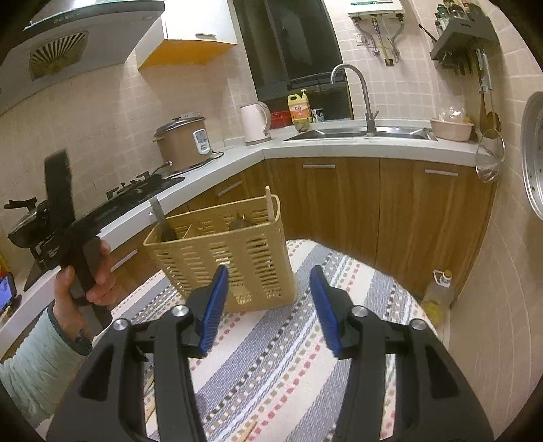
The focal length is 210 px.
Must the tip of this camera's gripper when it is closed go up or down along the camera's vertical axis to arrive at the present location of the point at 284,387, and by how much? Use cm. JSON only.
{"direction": "down", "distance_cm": 15.9}

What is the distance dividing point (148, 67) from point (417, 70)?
1.561 metres

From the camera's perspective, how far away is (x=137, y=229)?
50.3 centimetres

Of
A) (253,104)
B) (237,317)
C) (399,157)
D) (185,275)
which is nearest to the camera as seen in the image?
(185,275)

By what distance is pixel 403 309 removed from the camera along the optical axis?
0.228 m

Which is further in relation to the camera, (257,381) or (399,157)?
(399,157)

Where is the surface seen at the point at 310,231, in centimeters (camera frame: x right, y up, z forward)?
(19.5, -5.3, 102.0)

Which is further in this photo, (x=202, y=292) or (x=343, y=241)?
(x=343, y=241)

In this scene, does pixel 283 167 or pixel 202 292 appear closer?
pixel 202 292

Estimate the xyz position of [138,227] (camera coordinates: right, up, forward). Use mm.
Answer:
(-374, -19, 504)

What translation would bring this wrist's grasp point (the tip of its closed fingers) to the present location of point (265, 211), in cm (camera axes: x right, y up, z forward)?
(-0.9, 4.9, 15.3)

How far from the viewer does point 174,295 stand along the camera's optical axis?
36.0 cm

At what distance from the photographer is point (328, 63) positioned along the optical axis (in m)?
1.026

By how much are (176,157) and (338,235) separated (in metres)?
0.834

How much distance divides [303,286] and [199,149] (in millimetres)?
811

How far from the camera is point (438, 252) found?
2.202ft

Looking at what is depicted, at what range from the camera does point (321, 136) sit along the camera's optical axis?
104.2 centimetres

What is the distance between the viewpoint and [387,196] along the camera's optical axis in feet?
2.345

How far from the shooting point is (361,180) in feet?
2.441

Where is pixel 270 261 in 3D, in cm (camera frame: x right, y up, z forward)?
(0.0, -4.8, 24.5)

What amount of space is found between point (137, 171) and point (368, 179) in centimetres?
113.7

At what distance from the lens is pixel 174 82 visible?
1013mm

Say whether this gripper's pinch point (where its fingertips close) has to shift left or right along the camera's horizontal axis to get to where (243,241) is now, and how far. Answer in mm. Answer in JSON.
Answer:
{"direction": "left", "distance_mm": 30}

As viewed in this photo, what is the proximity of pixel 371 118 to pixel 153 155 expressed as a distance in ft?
4.002

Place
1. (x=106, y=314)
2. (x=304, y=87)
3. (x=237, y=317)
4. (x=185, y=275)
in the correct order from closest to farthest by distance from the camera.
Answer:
(x=106, y=314) → (x=185, y=275) → (x=237, y=317) → (x=304, y=87)

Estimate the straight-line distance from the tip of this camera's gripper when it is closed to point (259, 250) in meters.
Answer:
0.105

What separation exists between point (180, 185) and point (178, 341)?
656 mm
